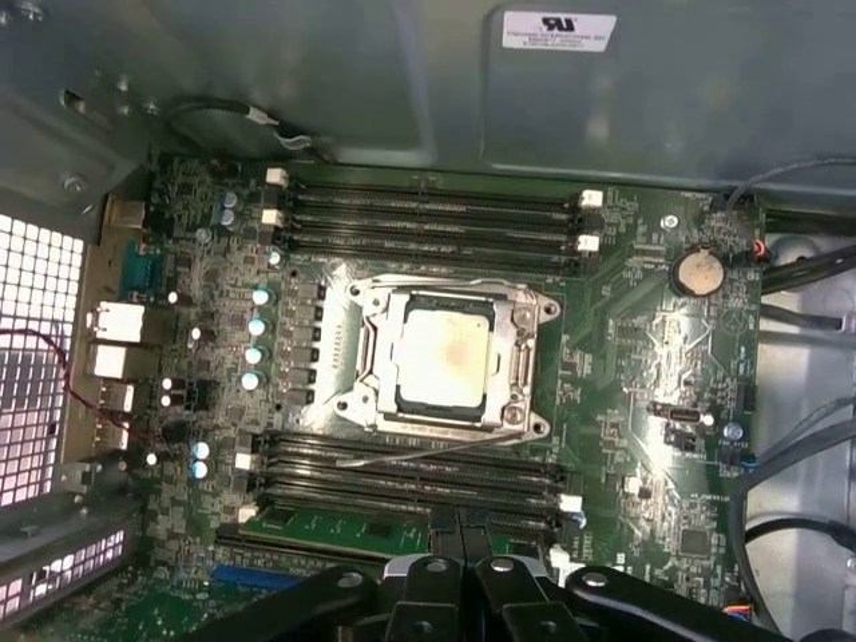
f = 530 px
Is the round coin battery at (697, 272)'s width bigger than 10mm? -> Yep
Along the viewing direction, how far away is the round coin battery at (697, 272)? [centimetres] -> 24.2cm from the camera.
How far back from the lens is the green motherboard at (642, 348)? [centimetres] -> Close to 24.7cm.
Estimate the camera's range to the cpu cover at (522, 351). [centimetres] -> About 24.6cm from the camera.
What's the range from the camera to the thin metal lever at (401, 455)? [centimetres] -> Depth: 25.1cm.
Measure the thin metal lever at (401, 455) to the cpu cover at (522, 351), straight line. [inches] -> About 2.9in, straight-line.
